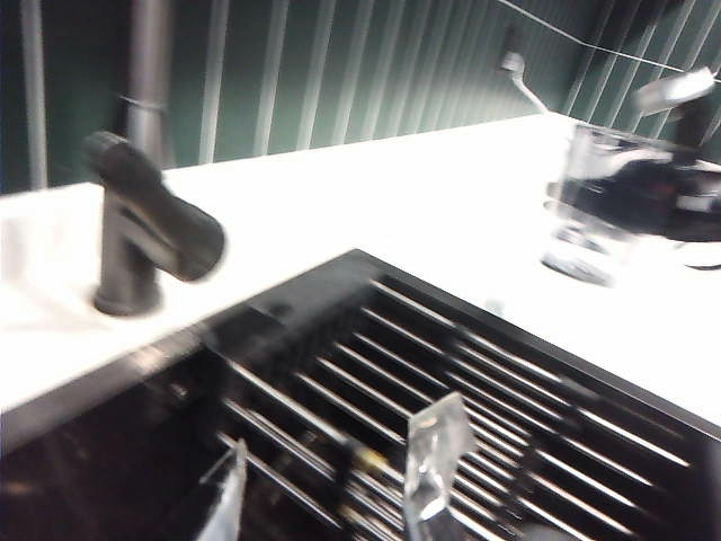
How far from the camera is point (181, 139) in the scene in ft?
1.460

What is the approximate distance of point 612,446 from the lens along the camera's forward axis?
16.65 inches

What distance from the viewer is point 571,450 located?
0.436m

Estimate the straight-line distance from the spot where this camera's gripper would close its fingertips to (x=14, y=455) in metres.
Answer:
0.223

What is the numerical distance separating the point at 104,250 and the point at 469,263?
0.388 m

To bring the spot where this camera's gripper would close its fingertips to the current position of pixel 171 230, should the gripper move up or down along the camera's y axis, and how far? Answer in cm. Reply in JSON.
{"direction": "up", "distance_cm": 6.0}

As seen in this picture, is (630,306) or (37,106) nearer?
(37,106)

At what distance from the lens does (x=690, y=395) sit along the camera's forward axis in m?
0.456

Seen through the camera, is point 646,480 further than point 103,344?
Yes

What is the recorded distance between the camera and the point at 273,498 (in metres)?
0.341

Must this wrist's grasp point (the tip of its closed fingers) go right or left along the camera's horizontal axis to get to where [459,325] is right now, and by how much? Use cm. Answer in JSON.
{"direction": "right", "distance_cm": 9.1}

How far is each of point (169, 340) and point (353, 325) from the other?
0.651ft

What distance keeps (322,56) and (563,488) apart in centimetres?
48.7

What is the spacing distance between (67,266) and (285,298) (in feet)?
0.526

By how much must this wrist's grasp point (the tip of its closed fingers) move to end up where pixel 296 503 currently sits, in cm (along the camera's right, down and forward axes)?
(-3.9, 11.4, 24.3)

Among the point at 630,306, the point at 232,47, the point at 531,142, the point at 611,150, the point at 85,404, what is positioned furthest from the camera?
the point at 531,142

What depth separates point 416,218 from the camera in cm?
68.4

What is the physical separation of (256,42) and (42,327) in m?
0.305

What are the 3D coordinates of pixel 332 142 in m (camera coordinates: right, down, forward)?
(-0.048, -0.166, 0.657)

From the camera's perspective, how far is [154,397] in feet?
1.042

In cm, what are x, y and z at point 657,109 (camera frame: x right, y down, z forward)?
(23.5, -13.2, 42.0)

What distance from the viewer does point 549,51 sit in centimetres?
141.5

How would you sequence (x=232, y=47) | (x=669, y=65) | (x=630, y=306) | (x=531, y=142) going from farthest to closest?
(x=669, y=65) → (x=531, y=142) → (x=630, y=306) → (x=232, y=47)

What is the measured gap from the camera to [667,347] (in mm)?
528

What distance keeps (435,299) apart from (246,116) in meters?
0.256

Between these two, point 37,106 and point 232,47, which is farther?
point 232,47

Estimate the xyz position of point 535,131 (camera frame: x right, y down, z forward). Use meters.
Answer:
(0.495, -0.420, 1.534)
